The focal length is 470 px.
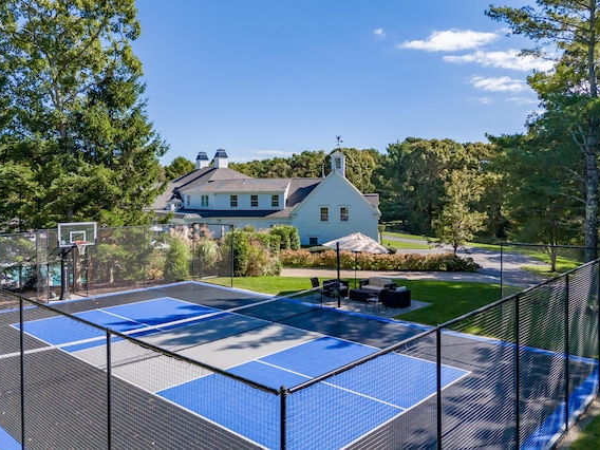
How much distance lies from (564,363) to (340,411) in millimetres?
4008

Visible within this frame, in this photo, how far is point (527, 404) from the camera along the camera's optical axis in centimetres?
733

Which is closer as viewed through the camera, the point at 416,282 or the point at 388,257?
the point at 416,282

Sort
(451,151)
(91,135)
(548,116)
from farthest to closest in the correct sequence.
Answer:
(451,151), (91,135), (548,116)

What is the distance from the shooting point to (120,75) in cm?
2265

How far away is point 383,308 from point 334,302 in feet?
6.81

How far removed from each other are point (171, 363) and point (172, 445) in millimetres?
4835

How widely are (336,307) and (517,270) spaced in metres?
9.13

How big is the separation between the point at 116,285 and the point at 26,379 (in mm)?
12436

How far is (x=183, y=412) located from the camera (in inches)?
340

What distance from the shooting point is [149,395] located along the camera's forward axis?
9.19 m

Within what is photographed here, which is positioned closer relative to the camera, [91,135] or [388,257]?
[91,135]

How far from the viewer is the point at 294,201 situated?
132 feet

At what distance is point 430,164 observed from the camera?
191 feet

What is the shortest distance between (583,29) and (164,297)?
60.2ft

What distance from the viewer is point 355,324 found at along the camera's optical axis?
1504cm

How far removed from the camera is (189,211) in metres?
40.9

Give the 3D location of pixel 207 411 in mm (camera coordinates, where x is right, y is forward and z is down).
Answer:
(-1732, 8778, 3493)

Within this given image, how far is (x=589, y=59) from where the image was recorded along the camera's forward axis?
655 inches

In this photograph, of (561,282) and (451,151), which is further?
(451,151)

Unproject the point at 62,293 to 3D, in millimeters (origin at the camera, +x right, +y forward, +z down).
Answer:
(-9311, 18307, 2676)

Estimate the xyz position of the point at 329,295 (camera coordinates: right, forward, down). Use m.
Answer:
(1.16, 18.85, 2.81)

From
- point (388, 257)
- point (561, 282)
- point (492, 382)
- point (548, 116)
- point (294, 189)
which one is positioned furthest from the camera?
point (294, 189)
